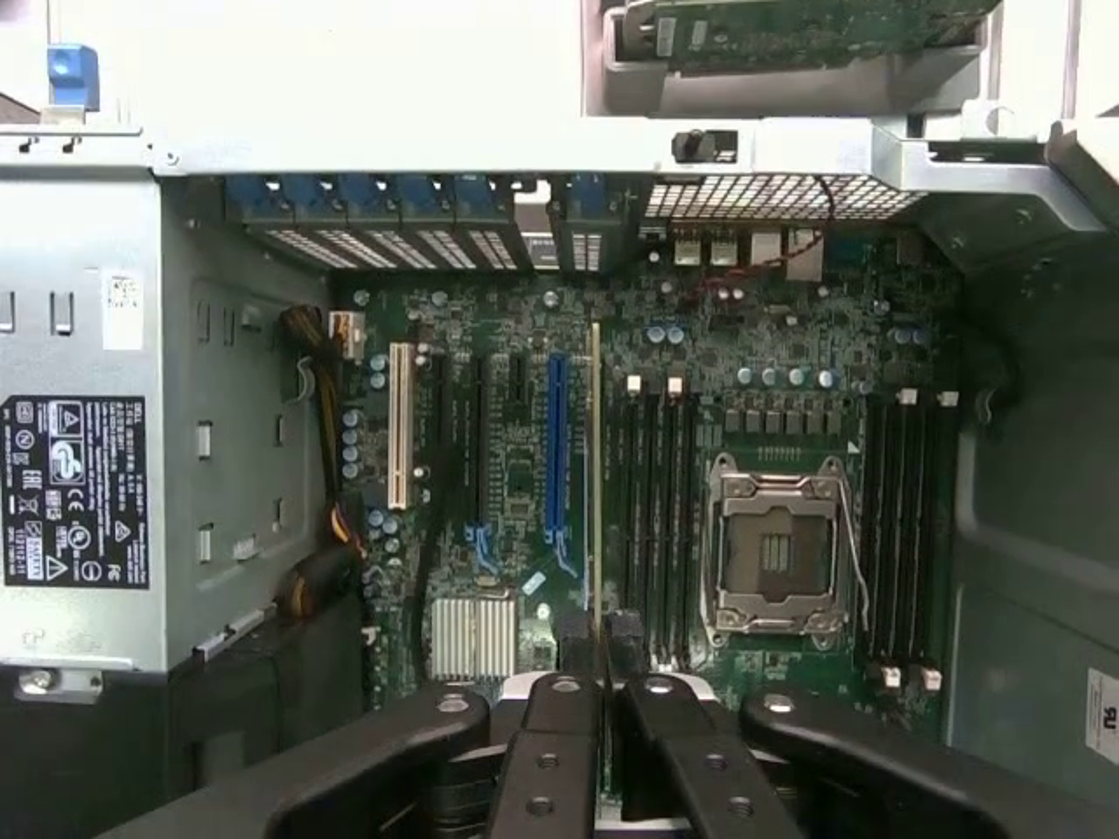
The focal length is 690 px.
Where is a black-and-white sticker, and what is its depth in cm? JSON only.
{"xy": [72, 450], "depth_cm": 22.5}
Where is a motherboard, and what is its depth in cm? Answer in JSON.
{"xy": [696, 437], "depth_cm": 35.9}
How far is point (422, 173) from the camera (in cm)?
21.2
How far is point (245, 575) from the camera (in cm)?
28.3
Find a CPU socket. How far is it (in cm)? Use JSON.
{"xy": [775, 532], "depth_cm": 35.7}
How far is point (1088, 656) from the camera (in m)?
0.26
